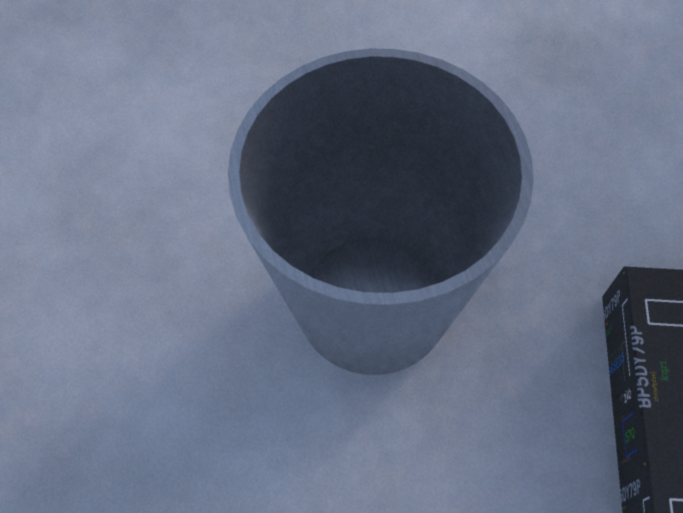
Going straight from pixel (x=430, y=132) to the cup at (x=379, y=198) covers 4 centimetres.
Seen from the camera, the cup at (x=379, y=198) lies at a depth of 26 centimetres.
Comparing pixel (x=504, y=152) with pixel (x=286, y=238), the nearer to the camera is pixel (x=504, y=152).
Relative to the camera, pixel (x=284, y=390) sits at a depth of 26 centimetres.
